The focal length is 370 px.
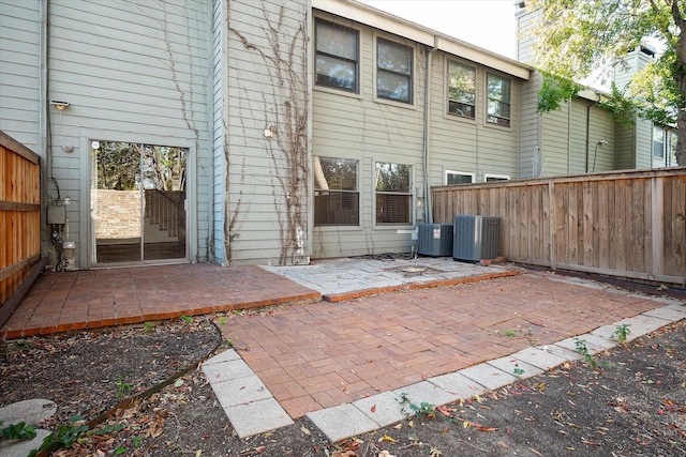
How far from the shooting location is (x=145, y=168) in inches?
239

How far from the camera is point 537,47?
10.2m

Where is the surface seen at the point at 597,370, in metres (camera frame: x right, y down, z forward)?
(1.84, 1.03, 2.65)

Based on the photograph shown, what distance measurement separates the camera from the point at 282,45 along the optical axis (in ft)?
21.6

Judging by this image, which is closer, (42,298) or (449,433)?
(449,433)

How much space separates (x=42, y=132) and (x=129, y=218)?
1.64 meters

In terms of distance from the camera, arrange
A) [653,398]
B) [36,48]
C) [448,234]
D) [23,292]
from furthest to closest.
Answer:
[448,234], [36,48], [23,292], [653,398]

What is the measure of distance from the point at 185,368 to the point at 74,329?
131 cm

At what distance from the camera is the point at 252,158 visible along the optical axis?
627 cm

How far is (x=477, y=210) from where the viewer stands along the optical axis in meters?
7.91

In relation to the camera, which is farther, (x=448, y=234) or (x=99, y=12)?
(x=448, y=234)

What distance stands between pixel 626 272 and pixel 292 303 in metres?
5.03

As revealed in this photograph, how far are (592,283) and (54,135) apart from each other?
8.44 meters

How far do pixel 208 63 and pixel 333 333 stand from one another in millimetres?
5532

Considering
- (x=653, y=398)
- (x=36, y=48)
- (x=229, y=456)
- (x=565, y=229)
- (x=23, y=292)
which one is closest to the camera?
(x=229, y=456)

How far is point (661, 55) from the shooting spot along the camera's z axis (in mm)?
9977

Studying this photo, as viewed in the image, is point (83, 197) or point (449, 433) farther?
point (83, 197)

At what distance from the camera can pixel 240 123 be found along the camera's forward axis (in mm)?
6168

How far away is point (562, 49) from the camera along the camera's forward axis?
32.1 ft

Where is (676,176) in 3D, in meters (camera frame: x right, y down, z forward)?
(4.51, -0.71, 4.96)

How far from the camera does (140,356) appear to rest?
269cm

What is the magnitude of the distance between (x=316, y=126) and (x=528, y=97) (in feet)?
23.1

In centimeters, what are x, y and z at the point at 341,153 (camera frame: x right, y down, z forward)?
(-3, -157, 769)
